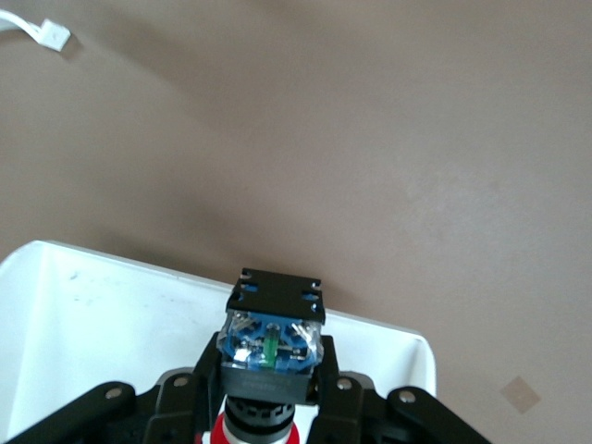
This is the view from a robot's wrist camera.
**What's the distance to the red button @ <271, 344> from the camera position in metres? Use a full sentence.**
The picture puts the red button @ <271, 344> at a depth of 0.126m.

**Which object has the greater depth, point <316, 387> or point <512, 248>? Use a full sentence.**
Seen from the camera, of point <316, 387> and point <512, 248> the further one is point <512, 248>.

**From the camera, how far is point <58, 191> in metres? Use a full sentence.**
Relative to the camera, point <58, 191> sits at a depth of 0.389m.

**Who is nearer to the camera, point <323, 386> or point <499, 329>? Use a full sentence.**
Checking point <323, 386> against point <499, 329>, the one with less depth is point <323, 386>.

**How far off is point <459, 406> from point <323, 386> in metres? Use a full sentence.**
From point <323, 386> to point <459, 406> it is 0.297m.

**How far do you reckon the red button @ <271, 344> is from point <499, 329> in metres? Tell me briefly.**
Straight-line distance, the red button @ <271, 344> to point <499, 329>: 0.297m.

